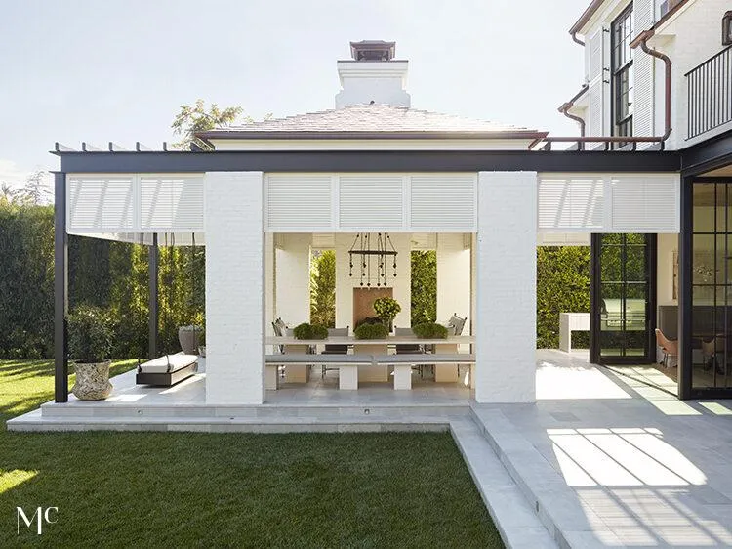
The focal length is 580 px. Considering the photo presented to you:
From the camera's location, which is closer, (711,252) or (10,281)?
(711,252)

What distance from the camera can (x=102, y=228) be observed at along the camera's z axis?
8.51m

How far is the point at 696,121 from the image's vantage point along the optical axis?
8.34 meters

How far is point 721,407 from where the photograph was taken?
8.23 metres

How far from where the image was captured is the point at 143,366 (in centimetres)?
969

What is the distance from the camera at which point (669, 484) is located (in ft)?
17.1

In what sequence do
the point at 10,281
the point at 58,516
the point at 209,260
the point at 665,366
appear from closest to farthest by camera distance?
the point at 58,516 < the point at 209,260 < the point at 665,366 < the point at 10,281

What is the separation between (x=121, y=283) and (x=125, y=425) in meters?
8.38

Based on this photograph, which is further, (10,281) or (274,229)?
(10,281)

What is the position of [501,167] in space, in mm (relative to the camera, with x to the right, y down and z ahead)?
(1955, -1546, 8375)

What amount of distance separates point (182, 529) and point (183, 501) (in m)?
0.61

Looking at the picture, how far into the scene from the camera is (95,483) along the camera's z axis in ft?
19.5

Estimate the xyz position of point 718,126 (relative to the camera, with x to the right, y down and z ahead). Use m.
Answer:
(4.69, -1.97, 7.70)

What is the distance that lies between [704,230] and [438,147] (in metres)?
4.57

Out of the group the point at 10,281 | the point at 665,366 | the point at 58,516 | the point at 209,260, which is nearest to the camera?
the point at 58,516

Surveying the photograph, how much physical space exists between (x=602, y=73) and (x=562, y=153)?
5.34 meters

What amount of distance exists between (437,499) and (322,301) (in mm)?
12584

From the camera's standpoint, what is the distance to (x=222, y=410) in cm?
825

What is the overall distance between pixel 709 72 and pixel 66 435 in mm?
10153

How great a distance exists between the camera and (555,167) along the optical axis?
27.7 feet

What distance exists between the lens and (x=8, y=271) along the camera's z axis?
15172 mm

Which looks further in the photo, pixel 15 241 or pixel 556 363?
pixel 15 241

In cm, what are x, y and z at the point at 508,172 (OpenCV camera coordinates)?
(207, -148, 838)
